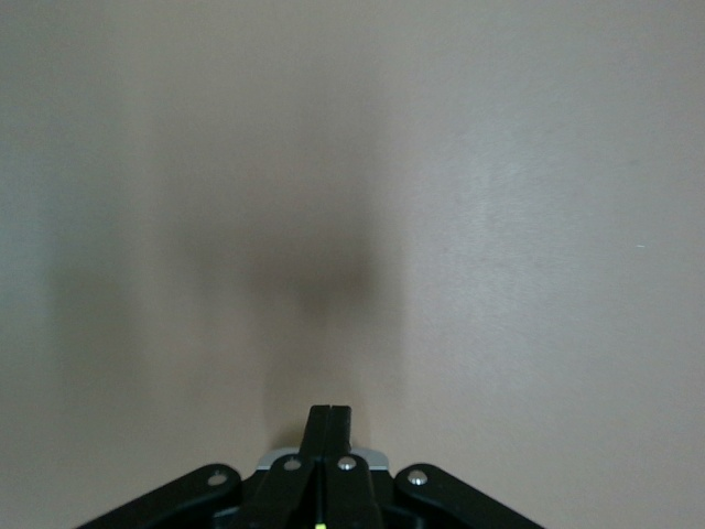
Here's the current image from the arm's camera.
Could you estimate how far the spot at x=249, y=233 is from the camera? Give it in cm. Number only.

23.7

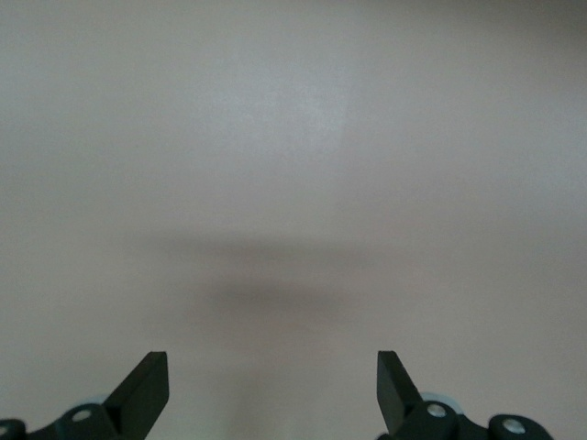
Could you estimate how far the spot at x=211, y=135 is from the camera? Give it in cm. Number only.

54.0

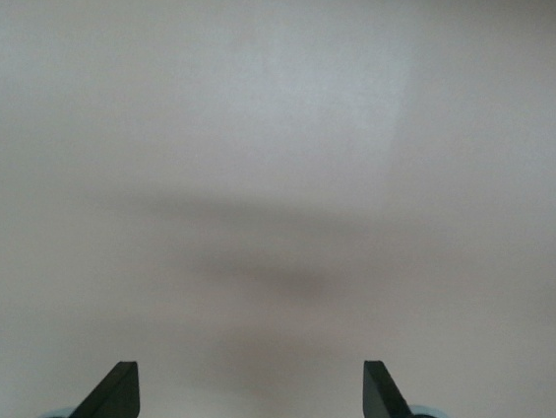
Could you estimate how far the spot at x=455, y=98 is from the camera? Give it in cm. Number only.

50.9

